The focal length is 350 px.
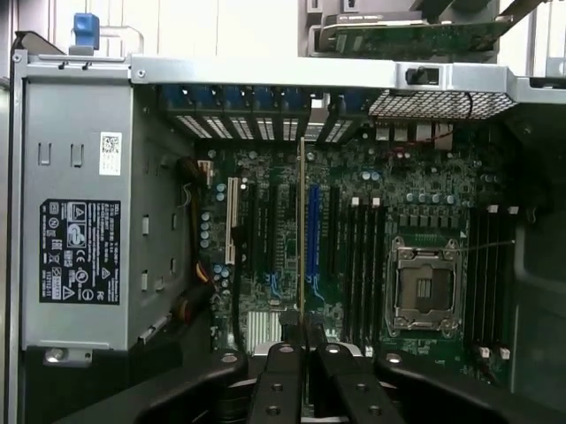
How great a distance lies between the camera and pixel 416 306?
35.3 centimetres

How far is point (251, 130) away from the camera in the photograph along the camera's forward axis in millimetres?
302

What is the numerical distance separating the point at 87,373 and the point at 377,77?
9.86 inches

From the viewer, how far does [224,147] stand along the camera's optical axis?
1.165ft

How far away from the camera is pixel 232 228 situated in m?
0.332

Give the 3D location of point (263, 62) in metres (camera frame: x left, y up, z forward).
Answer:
(0.011, 0.090, 0.203)

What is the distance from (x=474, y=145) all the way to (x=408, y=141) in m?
0.074

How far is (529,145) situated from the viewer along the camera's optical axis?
11.66 inches

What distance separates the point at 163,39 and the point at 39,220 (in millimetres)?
249

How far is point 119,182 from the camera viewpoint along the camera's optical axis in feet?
0.693

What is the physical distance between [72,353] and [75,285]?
0.140 feet

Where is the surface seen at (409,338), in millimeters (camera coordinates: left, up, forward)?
(-131, -126, 356)

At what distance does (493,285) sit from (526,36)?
26.8cm

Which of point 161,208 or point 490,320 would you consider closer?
point 161,208

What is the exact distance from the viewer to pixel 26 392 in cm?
21.4

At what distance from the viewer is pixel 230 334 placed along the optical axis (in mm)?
359

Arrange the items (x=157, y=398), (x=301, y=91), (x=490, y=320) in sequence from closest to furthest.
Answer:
(x=157, y=398), (x=301, y=91), (x=490, y=320)

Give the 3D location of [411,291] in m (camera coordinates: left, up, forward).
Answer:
(-0.132, -0.076, 0.353)

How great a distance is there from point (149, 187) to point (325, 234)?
0.180 metres

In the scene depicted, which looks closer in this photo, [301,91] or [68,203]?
[68,203]

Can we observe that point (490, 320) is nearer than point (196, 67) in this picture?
No

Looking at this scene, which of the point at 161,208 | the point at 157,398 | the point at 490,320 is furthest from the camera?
the point at 490,320

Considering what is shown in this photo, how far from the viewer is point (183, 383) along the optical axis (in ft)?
0.284
